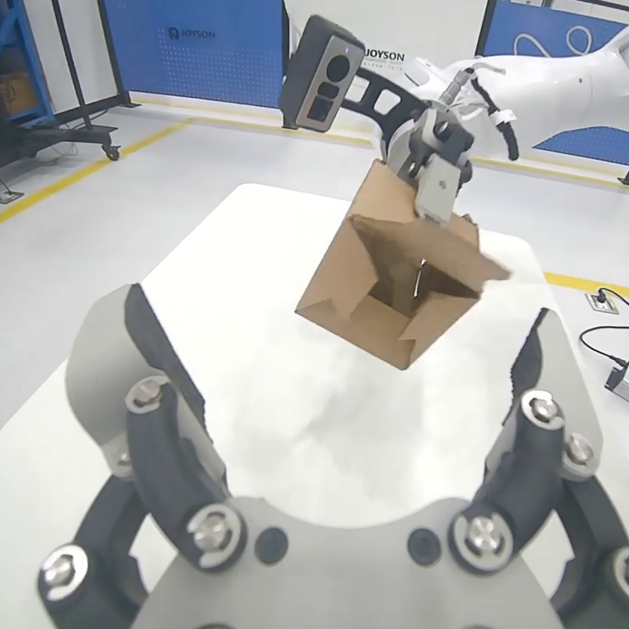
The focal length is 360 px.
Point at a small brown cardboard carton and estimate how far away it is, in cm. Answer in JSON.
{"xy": [399, 308], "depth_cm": 21.5}
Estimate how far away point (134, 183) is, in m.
2.015
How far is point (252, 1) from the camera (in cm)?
254.5
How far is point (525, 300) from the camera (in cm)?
55.7
